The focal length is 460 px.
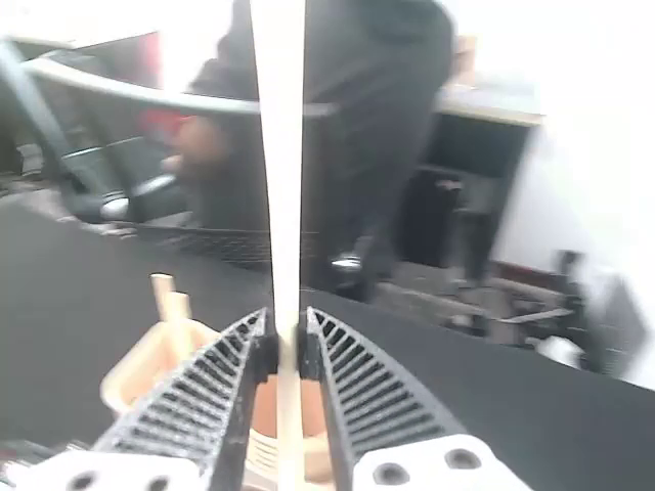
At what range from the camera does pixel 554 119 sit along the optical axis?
1.364 metres

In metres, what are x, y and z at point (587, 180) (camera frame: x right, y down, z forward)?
(0.791, -0.173, 1.387)

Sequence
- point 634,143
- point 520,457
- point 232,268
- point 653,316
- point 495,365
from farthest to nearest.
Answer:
1. point 634,143
2. point 653,316
3. point 232,268
4. point 495,365
5. point 520,457

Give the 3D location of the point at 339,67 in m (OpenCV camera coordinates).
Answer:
(0.024, -0.232, 0.628)

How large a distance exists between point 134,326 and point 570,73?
4.237ft

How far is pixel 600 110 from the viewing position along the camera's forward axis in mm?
1278

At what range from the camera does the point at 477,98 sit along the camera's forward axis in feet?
4.189

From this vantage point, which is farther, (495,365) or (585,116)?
(585,116)

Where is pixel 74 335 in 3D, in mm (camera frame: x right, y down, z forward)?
(-256, 100, 483)

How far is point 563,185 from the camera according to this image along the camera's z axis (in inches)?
56.98

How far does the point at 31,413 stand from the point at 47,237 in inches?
10.92

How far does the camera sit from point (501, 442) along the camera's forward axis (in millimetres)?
415

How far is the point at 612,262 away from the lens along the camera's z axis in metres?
1.422

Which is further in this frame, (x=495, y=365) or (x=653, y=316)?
(x=653, y=316)

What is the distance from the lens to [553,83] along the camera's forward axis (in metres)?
1.309

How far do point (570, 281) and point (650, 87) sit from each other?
0.567 meters

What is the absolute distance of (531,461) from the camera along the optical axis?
0.401m

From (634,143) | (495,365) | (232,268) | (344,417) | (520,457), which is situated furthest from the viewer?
(634,143)

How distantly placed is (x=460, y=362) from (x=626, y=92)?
110.1 centimetres

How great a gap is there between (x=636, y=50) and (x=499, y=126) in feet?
1.197

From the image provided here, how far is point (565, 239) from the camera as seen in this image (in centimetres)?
151.6

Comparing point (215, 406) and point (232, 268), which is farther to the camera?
point (232, 268)

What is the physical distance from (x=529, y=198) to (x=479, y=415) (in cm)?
126.1
